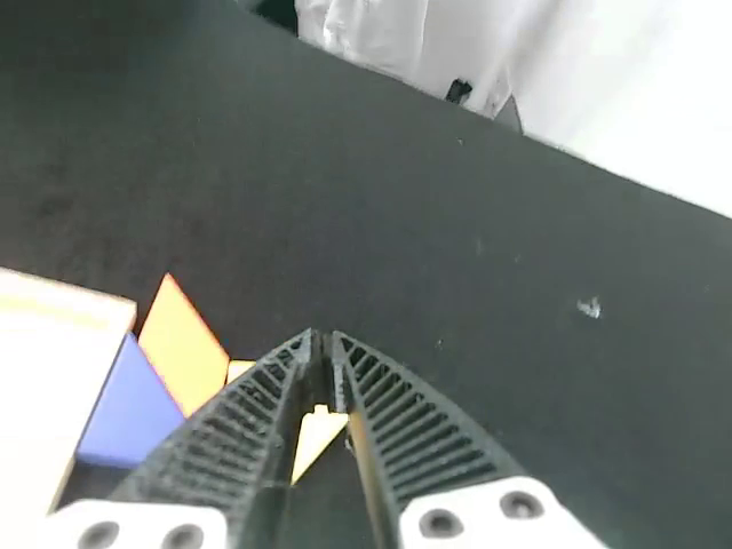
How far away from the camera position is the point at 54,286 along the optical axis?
0.209 metres

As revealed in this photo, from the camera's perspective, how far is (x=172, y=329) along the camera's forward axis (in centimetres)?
21.6

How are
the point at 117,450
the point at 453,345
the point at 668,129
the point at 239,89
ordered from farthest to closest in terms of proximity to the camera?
the point at 668,129, the point at 239,89, the point at 453,345, the point at 117,450

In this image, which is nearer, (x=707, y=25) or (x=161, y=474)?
(x=161, y=474)

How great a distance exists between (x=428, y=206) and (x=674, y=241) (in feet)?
0.751

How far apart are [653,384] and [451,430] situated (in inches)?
10.26

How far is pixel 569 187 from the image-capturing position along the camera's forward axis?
1.360 ft

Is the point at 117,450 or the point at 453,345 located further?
the point at 453,345

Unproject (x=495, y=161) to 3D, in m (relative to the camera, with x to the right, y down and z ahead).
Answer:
(0.104, -0.080, 0.396)

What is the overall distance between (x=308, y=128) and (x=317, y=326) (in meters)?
0.152

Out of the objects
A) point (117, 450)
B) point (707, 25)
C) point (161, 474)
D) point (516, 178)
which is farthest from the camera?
point (707, 25)

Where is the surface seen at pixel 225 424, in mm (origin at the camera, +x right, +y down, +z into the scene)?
(-24, 29, 94)

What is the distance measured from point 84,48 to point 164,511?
31.6cm

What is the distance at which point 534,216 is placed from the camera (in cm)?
36.8

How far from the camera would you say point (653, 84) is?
615mm

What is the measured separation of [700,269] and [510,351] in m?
0.235

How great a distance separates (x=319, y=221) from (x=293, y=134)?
0.074 metres

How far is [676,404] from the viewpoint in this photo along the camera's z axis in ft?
0.974

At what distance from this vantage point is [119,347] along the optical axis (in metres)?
0.201

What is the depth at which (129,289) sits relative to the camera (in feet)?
0.723

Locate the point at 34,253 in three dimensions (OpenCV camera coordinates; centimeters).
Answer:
(-13.5, -0.6, 21.7)

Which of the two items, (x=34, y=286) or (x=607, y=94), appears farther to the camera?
(x=607, y=94)

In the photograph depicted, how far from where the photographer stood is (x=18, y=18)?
0.999 feet
